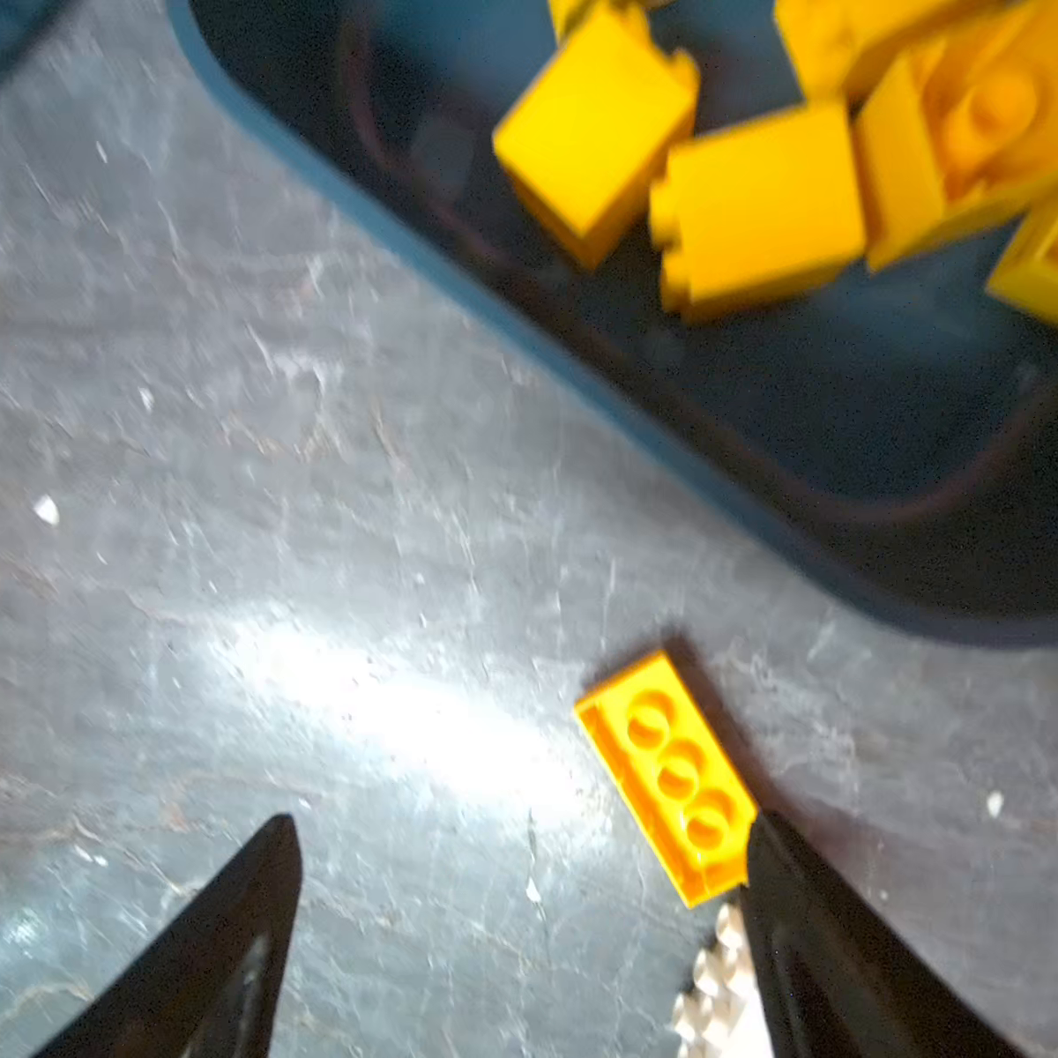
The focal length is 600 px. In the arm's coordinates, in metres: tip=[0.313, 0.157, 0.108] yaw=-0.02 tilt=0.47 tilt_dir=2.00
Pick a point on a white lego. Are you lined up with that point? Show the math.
White lego: at (715, 1016)
Going straight down, the gripper lands at: (571, 669)
Error right in the picture ~ 0.042 m
Error up in the picture ~ -0.080 m
Picture right, in the arm's axes = (cos(yaw), sin(yaw)) = (cos(-0.02), sin(-0.02)) = (1.000, -0.020)
Picture up, in the arm's axes = (-sin(yaw), cos(yaw)) = (0.020, 1.000)
Move = error right * picture right + error up * picture up = 0.042 * (1.000, -0.020) + (-0.080) * (0.020, 1.000) = (0.040, -0.081) m
Goal = tip + move = (0.313, 0.157) + (0.040, -0.081) = (0.353, 0.076) m
Length of the move = sqrt(0.040**2 + (-0.081)**2) = 0.090 m
Lined up (within 0.02 m)? 0.090 >= 0.02, so no
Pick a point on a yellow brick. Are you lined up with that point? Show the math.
Yellow brick: at (756, 222)
Going straight down, the gripper lands at: (571, 669)
Error right in the picture ~ 0.046 m
Error up in the picture ~ 0.111 m
Picture right, in the arm's axes = (cos(yaw), sin(yaw)) = (cos(-0.02), sin(-0.02)) = (1.000, -0.020)
Picture up, in the arm's axes = (-sin(yaw), cos(yaw)) = (0.020, 1.000)
Move = error right * picture right + error up * picture up = 0.046 * (1.000, -0.020) + 0.111 * (0.020, 1.000) = (0.048, 0.110) m
Goal = tip + move = (0.313, 0.157) + (0.048, 0.110) = (0.361, 0.267) m
Length of the move = sqrt(0.048**2 + 0.110**2) = 0.120 m
Lined up (within 0.02 m)? 0.120 >= 0.02, so no
